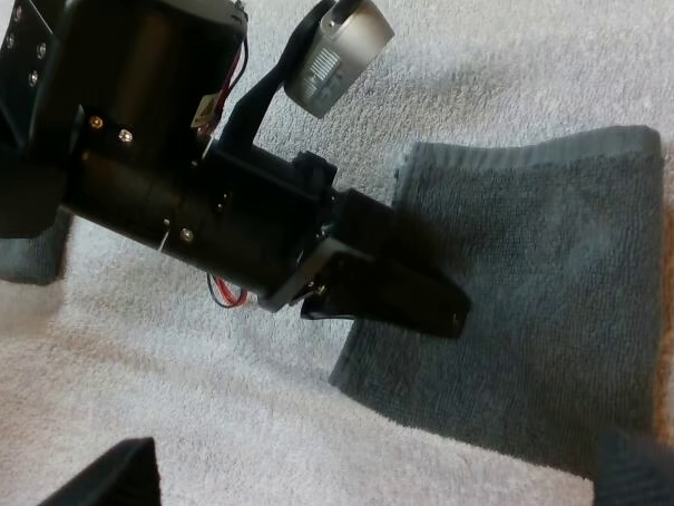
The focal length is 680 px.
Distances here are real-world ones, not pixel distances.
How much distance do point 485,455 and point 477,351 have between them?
50mm

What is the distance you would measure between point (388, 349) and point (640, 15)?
215 millimetres

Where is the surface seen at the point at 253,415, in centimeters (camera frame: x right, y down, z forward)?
(-4.9, 9.6, 40.2)

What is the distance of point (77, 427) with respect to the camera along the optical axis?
46.8cm

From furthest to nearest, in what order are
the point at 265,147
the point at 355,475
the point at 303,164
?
the point at 265,147, the point at 355,475, the point at 303,164

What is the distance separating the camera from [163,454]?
1.400ft

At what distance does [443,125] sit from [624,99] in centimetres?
9.5

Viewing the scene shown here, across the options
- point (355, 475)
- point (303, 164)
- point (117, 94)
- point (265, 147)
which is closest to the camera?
point (117, 94)

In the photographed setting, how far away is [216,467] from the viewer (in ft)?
1.331

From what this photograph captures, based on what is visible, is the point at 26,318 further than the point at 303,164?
Yes

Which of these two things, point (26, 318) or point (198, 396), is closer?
point (198, 396)

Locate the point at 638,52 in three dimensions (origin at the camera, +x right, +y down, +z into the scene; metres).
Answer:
(0.152, -0.101, 0.345)

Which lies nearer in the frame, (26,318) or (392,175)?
(392,175)

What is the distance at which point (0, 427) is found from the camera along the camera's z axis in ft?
1.653

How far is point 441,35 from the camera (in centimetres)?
40.3

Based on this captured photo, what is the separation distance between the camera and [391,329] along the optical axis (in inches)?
14.17

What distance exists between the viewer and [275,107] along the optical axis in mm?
452

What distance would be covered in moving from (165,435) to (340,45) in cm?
28.1

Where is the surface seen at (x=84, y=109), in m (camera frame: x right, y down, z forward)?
(-0.087, -0.049, 0.235)

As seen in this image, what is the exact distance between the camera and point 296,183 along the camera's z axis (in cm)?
27.5

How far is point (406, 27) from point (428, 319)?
0.653 feet

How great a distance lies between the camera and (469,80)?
1.270ft

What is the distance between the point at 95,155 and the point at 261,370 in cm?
19.5
